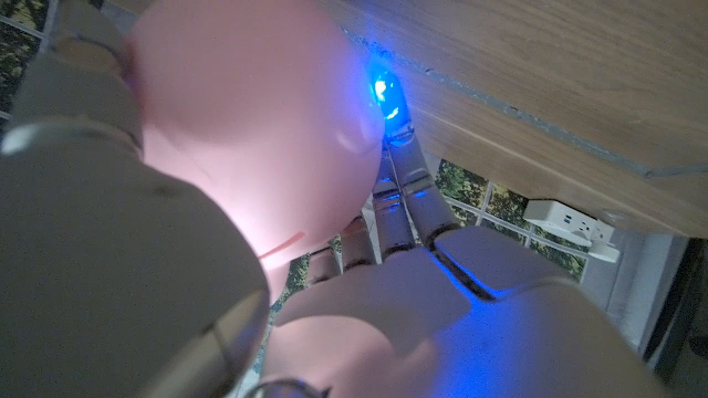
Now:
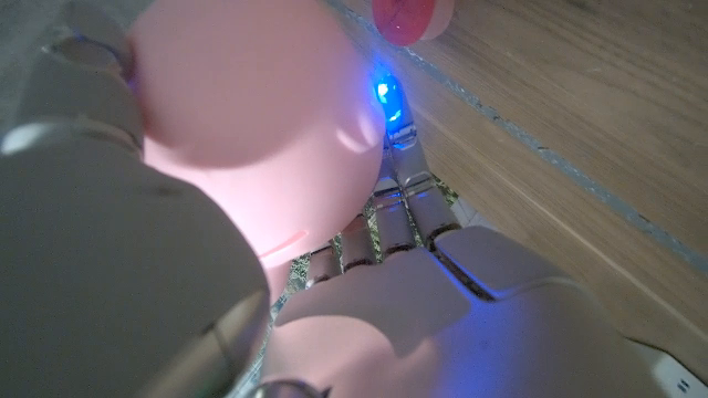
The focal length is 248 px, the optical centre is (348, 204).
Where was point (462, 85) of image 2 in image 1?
[344, 27]
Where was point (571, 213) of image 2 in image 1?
[467, 119]
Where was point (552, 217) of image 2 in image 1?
[456, 126]
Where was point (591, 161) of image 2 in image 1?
[466, 72]
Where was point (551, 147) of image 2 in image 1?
[435, 68]
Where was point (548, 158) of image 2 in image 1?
[436, 78]
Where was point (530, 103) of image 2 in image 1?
[405, 32]
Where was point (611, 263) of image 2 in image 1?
[504, 149]
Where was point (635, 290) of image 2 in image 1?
[525, 163]
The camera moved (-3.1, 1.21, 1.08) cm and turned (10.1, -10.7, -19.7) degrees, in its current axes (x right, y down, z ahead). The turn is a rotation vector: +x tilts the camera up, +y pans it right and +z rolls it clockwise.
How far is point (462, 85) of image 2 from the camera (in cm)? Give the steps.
Match in image 1: (344, 27)
Lens distortion: small, but non-square pixels can throw off triangulation
Estimated depth ~ 30.2 cm
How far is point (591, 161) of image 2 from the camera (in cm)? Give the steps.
Match in image 1: (466, 72)
Lens distortion: small, but non-square pixels can throw off triangulation
Estimated depth ~ 24.7 cm
